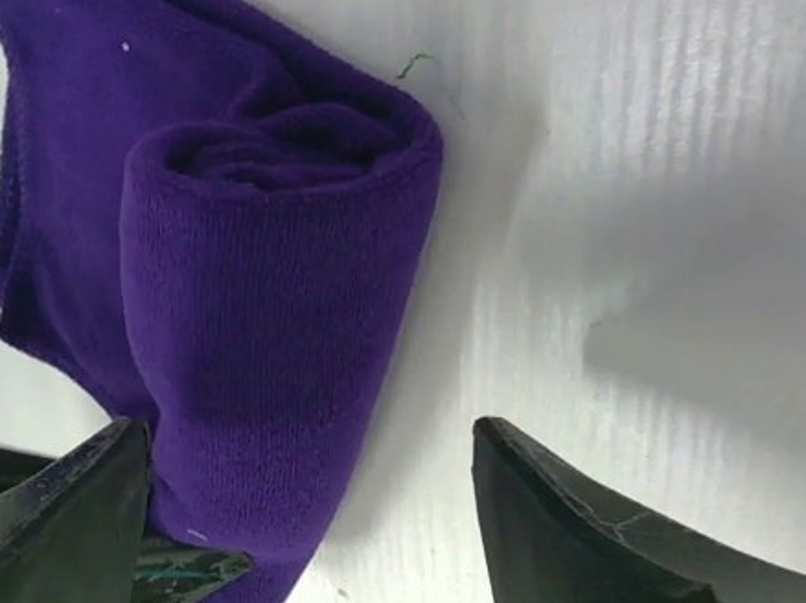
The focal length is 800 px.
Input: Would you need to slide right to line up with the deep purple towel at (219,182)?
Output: no
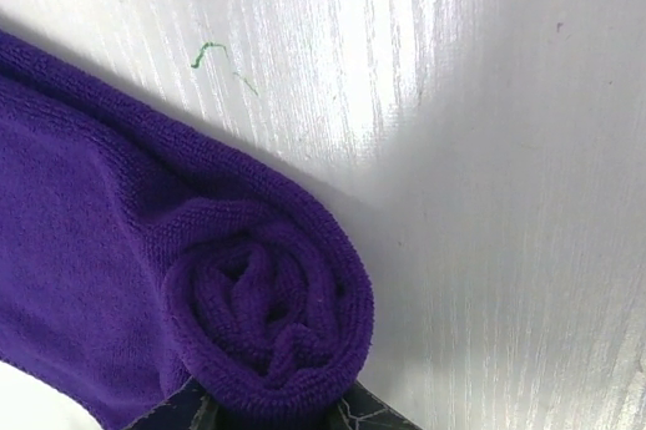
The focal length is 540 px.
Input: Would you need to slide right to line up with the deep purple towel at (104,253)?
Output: no
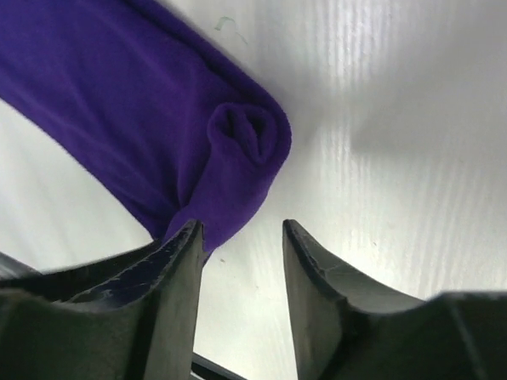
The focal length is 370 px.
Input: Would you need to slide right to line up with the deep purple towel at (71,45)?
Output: no
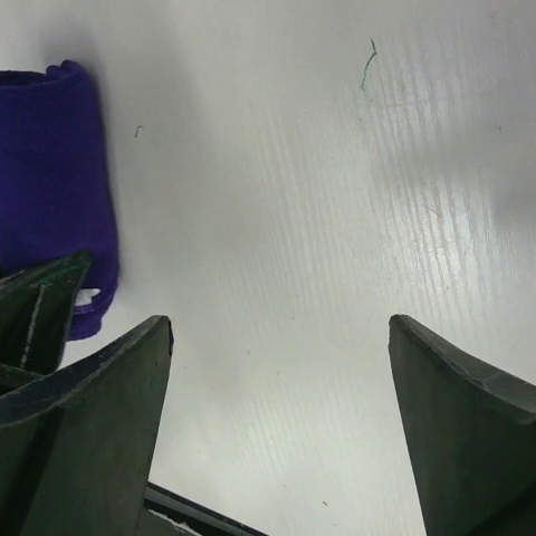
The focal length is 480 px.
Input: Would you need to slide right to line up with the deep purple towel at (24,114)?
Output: no
